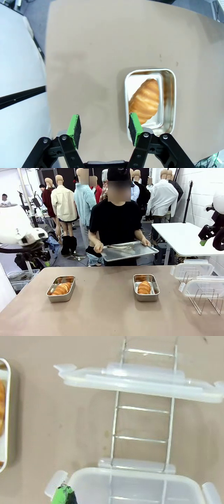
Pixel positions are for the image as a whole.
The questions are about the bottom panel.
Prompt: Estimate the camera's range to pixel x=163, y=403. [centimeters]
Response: Approximately 43.3 cm.

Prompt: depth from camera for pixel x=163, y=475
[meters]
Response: Approximately 0.422 m.

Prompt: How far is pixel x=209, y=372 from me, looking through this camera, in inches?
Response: Approximately 16.7 in.

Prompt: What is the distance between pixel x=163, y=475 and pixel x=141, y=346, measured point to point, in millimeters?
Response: Approximately 218 mm.

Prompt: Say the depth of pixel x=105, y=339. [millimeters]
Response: Approximately 451 mm.

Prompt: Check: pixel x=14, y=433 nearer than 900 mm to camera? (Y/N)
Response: Y.

